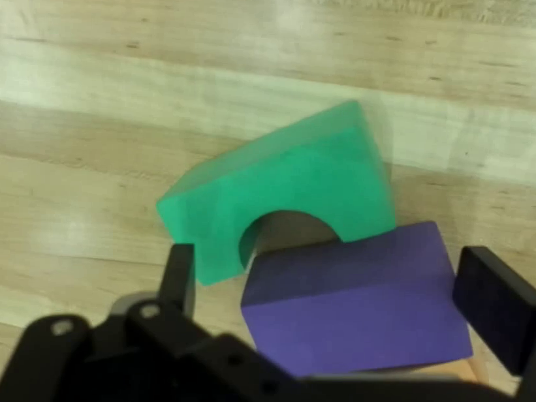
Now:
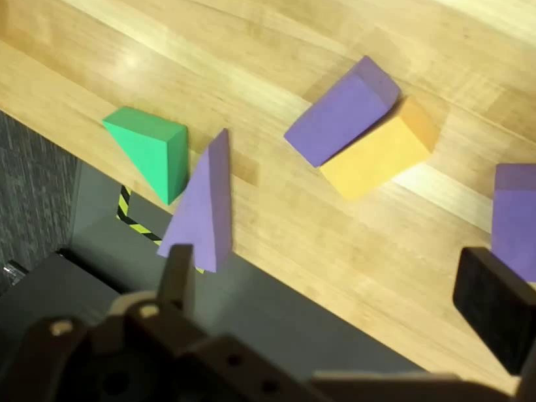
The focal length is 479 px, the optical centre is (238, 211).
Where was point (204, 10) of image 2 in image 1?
[96, 266]
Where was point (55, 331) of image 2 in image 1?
on the gripper
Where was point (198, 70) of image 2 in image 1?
hidden
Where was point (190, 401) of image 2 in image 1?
on the gripper
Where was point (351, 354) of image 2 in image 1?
out of view
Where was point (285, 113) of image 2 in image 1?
hidden
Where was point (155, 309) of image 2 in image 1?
on the gripper
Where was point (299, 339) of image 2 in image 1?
out of view
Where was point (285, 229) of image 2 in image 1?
out of view
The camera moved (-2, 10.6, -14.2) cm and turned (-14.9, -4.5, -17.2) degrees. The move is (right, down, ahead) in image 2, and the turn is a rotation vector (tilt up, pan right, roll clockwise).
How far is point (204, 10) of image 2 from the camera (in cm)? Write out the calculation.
Same point in image 1: (96, 266)
Lens distortion: small
With the camera's turn undone = (96, 266) rotated by (14.9, 4.5, 17.2) degrees = (143, 104)
Disparity in y = 104 - 10 = 94 px
Pixels from centre = 104 - 211 = -107 px
Depth = (focal length * move down - pixels from centre * move ahead) / disparity = (479 * 10.6 - (-107) * (-14.2)) / 94 = (5077.4 - 1519.4) / 94 = 3558 / 94 = 37.9 cm
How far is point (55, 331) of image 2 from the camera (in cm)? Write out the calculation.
Same point in image 1: it moves with the camera, so can't triangulate
Depth: about 10.2 cm
